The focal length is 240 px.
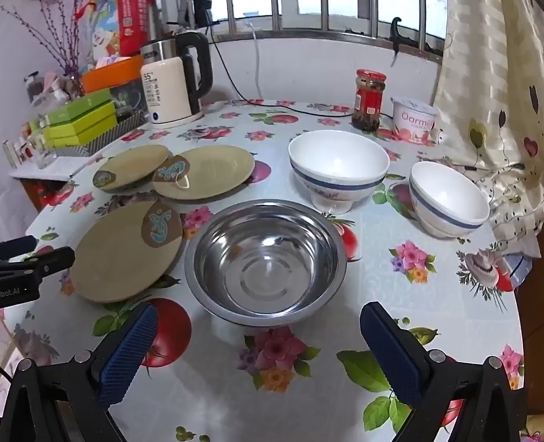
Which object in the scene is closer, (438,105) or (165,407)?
(165,407)

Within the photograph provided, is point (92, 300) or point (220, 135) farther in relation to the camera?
point (220, 135)

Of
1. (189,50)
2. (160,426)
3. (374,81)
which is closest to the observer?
(160,426)

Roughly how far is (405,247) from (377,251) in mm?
36

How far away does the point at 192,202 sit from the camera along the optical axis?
30.2 cm

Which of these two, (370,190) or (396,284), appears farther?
(370,190)

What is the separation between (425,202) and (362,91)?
33.5 centimetres

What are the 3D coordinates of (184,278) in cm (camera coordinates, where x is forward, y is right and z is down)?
(21.7, -8.4, 5.5)

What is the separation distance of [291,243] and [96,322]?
21.2 cm

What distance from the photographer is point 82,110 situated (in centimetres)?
43.9

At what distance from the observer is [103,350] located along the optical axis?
5.9cm

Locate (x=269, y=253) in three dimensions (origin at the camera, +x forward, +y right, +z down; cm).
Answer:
(23.4, -0.2, 3.1)

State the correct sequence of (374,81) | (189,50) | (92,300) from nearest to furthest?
1. (92,300)
2. (374,81)
3. (189,50)

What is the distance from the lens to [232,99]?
0.72 metres

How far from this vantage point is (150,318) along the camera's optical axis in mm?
90

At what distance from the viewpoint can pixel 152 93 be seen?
18.69 inches

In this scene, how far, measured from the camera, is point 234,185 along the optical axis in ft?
0.96

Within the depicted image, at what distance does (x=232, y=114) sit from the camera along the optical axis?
57.3 centimetres

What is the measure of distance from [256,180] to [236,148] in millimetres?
80

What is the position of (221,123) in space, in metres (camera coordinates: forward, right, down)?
(0.521, -0.113, -0.227)

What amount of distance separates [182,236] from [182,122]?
419 millimetres

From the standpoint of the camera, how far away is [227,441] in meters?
0.11

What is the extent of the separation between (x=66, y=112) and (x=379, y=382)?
0.77 meters
